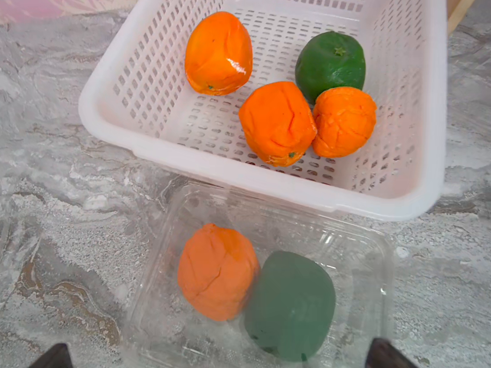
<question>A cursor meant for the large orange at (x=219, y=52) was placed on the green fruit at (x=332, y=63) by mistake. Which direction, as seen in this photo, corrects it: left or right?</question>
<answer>Left.</answer>
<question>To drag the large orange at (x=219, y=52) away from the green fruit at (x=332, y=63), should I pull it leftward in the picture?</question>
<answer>Yes.</answer>
